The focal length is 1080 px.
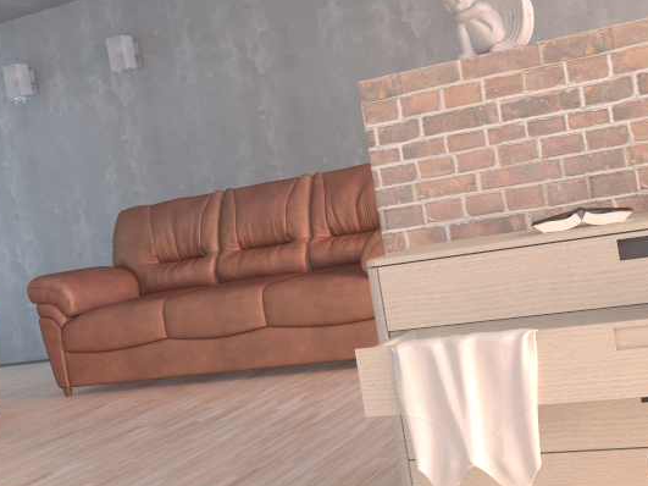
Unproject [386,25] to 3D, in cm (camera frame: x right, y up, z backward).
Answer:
(37, 132, -661)

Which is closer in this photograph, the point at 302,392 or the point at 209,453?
the point at 209,453

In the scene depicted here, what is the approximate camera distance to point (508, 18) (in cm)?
275

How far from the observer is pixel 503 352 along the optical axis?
2.07 meters

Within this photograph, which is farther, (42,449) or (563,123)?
(42,449)

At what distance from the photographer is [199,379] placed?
5.53 m

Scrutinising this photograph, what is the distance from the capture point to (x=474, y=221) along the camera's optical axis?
9.08 feet

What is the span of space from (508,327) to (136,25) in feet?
17.6

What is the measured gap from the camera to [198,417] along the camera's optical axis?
14.4 feet

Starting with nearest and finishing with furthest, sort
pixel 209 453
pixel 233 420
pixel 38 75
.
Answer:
pixel 209 453 < pixel 233 420 < pixel 38 75

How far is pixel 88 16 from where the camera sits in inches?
292

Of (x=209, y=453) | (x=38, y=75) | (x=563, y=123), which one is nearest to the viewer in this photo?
(x=563, y=123)

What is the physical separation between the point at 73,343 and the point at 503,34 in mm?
3461

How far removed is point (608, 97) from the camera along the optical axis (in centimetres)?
262

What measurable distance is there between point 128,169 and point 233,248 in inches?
69.0

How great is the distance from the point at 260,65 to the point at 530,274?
4.91m

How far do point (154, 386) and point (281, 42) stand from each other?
250 centimetres

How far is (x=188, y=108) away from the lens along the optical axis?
23.5 feet

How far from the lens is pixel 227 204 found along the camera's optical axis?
6.03 m

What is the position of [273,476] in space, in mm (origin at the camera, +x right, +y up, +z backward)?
(-146, -680, -3137)

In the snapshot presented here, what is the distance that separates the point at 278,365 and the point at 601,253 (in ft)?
10.1

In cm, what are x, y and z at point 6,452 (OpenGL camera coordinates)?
(-127, -83, -423)
